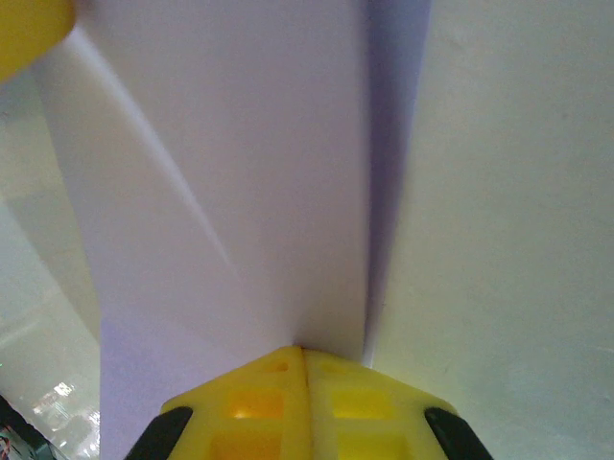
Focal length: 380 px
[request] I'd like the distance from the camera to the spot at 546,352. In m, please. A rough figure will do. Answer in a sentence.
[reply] The z-distance from the camera to the spot at 546,352 is 0.05 m.
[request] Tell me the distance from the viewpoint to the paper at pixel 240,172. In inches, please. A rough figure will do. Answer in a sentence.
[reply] From where the picture was taken, the paper at pixel 240,172 is about 3 in away.
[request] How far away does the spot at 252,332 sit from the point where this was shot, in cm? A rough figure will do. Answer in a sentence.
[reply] In camera coordinates, the spot at 252,332 has a depth of 9 cm.
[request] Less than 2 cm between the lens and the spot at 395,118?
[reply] no
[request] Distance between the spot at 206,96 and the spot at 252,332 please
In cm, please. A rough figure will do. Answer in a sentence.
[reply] The segment joining the spot at 206,96 and the spot at 252,332 has a length of 6 cm.
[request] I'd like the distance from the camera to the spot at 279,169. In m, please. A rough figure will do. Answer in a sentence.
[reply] From the viewpoint of this photo, the spot at 279,169 is 0.07 m away.
